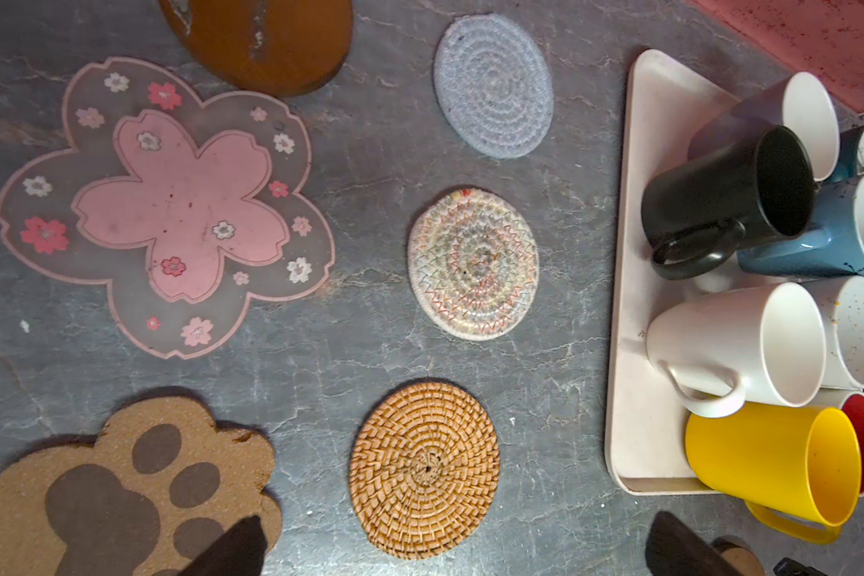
| the pink flower coaster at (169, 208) side-to-side offset relative to the gripper (mm; count right as positive) | -157 |
| the wooden disc offset from fingertips (mm; use signs: + is right and down and forward) | -113, -128, 221 |
| the pink flower coaster forward distance from tips along the tool axis (mm) | 159 |
